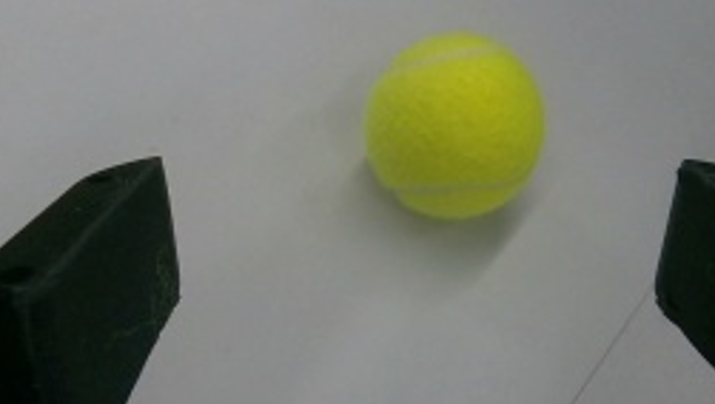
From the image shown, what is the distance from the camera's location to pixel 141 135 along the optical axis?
0.252 metres

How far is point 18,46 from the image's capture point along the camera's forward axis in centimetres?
26.9

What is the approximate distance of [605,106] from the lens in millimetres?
302

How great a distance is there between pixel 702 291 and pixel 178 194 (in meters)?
0.191

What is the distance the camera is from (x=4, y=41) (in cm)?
27.0

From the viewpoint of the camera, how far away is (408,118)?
0.209 metres

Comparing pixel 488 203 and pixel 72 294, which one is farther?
pixel 488 203

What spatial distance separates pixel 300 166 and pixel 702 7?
27.0 centimetres

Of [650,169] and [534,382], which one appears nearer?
[534,382]

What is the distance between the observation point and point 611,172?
10.99 inches

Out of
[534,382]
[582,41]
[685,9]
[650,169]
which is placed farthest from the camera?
[685,9]

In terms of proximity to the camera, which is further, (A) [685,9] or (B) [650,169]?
(A) [685,9]

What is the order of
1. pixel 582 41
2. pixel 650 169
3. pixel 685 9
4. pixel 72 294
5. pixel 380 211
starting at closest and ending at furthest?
pixel 72 294 → pixel 380 211 → pixel 650 169 → pixel 582 41 → pixel 685 9

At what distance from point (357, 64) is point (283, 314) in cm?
13.1

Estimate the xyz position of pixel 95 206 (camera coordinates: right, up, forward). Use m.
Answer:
(-0.035, -0.001, 0.085)

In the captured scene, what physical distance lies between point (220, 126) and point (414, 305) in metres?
0.109

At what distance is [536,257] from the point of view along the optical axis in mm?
246

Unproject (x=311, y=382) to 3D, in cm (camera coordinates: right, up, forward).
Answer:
(-1.5, -6.1, 20.4)

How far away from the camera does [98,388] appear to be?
3.09 inches

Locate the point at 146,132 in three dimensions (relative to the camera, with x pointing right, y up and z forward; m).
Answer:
(-0.084, 0.027, 0.253)

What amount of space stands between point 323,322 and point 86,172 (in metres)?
0.107

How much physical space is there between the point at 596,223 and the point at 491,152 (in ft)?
0.276

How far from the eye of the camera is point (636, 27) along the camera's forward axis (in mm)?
342
